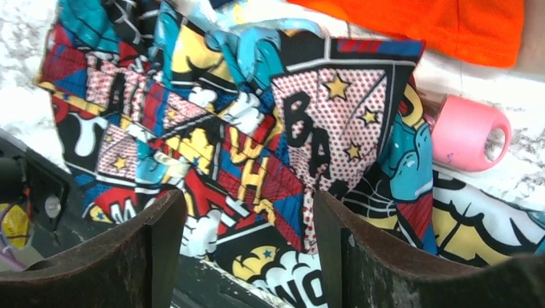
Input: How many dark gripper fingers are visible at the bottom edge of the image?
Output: There are two dark gripper fingers visible.
Input: Are the camera and the fabric at (249, 200) less than 20 centimeters apart? Yes or no?
Output: no
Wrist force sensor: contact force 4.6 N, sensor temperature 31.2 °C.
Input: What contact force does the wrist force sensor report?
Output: The wrist force sensor reports a contact force of 4.6 N.
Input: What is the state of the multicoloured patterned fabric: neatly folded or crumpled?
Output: Crumpled
Input: How far is the pink cup at (468, 131) from where the picture was taken? No need to be exact.
Output: 20 centimeters
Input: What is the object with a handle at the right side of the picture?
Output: A pink cup
